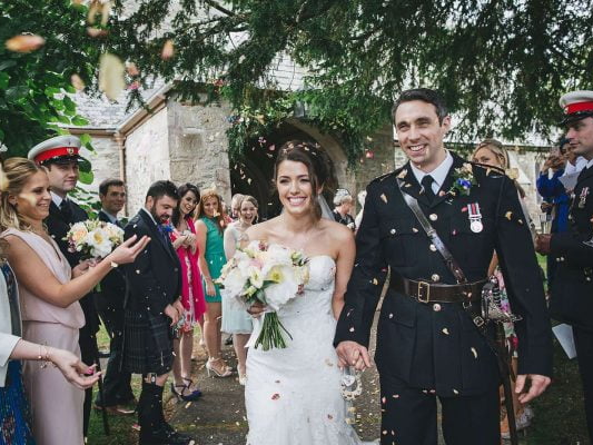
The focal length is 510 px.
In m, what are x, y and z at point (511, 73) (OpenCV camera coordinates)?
(2.75, -1.90, 6.40)

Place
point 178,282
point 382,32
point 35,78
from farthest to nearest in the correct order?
point 382,32 > point 178,282 > point 35,78

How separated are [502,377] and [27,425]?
2414 mm

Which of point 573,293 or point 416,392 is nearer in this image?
point 416,392

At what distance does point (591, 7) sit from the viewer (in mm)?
5406

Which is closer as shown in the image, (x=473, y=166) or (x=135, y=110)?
(x=473, y=166)

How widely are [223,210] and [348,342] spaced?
4298mm

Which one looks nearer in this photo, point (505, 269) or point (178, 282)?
point (505, 269)

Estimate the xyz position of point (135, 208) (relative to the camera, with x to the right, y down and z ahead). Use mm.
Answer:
(-4951, -427, 15624)

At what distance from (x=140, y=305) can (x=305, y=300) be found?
1.74 meters

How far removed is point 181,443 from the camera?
170 inches

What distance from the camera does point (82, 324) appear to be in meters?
3.17

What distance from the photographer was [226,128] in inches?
505

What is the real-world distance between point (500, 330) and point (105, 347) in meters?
6.75

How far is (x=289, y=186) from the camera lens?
3.41 m

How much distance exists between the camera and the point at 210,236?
6733 millimetres

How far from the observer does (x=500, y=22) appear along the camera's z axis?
19.5 ft

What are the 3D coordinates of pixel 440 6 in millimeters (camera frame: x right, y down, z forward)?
(1619, -2440, 5662)

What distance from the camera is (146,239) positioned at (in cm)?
317

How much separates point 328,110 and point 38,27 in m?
6.17

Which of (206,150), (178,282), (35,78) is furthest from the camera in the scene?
(206,150)

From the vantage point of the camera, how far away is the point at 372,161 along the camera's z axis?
596 inches

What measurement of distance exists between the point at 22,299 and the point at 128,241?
66cm
